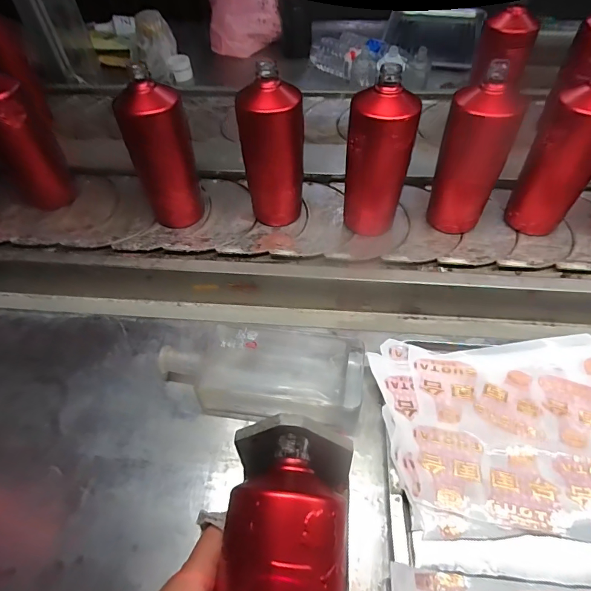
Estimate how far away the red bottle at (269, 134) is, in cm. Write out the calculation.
Opposite edges: (269, 60), (269, 226)
Physical size ≈ 23.3 cm
Apparent size = 226 - 60 = 166 px
Focal length ≈ 400 px
Distance from the camera = focal length * physical size / apparent size = 400 * 23.3 / 166 = 56.1 cm
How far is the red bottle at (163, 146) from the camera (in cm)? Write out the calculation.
Opposite edges: (133, 64), (191, 225)
Physical size ≈ 24.1 cm
Apparent size = sqrt((191 - 133)^2 + (225 - 64)^2) = 171 px
Distance from the camera = focal length * physical size / apparent size = 400 * 24.1 / 171 = 56.4 cm
